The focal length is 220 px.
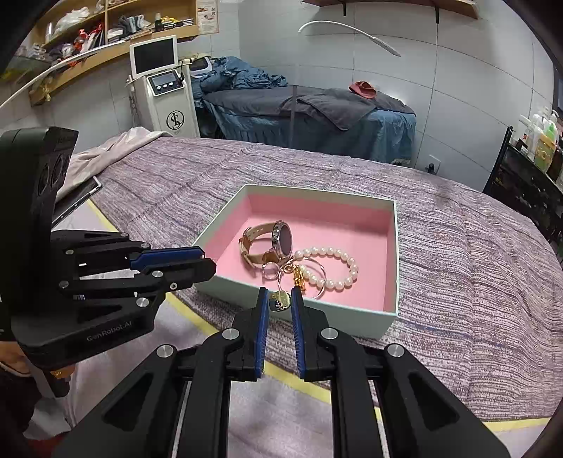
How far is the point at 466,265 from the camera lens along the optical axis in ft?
0.623

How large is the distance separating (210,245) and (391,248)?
0.644 feet

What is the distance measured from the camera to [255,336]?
8.0cm

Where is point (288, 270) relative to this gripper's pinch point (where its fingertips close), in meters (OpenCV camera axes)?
(0.006, -0.001, 0.101)

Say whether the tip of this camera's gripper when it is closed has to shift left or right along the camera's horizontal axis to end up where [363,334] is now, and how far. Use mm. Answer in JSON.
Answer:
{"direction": "right", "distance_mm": 68}

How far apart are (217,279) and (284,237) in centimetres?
8.8

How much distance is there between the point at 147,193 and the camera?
0.363m

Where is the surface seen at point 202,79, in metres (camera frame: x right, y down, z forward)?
(-0.679, -1.357, 1.401)

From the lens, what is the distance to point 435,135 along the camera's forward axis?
2.995ft

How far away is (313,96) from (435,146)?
79.2cm

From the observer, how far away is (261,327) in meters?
0.085

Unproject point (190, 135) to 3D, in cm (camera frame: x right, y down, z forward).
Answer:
(-63.5, -71.1, 130.2)

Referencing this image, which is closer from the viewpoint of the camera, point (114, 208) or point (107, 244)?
point (107, 244)

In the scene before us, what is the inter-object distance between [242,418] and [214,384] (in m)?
0.118

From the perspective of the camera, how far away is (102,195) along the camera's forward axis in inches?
14.94

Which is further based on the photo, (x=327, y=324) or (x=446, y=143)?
(x=446, y=143)

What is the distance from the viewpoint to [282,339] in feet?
0.576

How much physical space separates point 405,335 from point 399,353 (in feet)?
0.422

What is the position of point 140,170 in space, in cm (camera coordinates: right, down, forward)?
(-36.0, -17.0, 44.9)

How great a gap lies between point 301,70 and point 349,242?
6.099ft

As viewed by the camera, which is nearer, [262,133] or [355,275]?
[355,275]

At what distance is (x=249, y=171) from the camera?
1.295 ft

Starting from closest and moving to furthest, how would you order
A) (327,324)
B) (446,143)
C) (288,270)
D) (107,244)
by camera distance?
(327,324)
(107,244)
(288,270)
(446,143)

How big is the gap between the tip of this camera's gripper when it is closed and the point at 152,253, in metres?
0.096

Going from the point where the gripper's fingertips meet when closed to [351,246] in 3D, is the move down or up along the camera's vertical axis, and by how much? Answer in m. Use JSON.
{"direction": "up", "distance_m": 0.026}

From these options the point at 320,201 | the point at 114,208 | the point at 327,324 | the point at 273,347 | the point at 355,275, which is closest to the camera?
the point at 327,324

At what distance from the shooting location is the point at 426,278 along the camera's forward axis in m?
0.195
